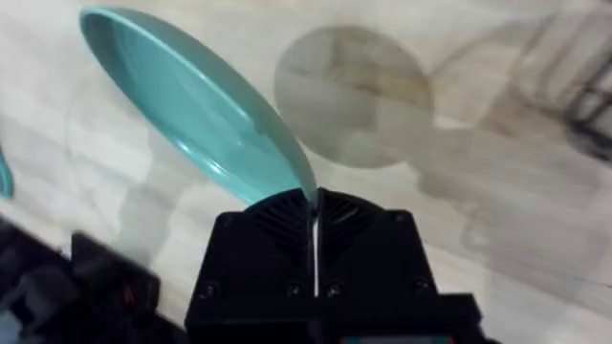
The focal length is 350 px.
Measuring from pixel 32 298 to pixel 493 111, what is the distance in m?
0.64

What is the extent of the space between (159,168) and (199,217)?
3.79 inches

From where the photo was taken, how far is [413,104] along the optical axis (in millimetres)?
365

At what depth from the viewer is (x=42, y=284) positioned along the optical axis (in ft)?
1.65

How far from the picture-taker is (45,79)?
1.898 ft

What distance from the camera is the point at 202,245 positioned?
528 mm

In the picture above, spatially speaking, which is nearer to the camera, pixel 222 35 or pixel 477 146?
pixel 477 146

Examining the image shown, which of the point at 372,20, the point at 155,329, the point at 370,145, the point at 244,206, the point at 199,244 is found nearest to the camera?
the point at 372,20

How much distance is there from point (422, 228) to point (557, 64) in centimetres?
20.3

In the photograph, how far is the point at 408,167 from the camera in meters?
0.38

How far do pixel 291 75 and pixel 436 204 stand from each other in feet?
0.72

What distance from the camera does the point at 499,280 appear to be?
1.221 feet

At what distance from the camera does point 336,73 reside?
389 millimetres

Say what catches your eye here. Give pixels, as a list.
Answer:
- plate (192, 104)

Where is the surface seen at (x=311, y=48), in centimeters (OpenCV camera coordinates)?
(0.1, -13.4, 39.3)

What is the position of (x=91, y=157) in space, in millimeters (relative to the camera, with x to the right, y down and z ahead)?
(-362, -16, 579)

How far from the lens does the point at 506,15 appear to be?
0.32 meters

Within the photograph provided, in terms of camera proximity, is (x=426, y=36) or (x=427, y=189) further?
(x=427, y=189)
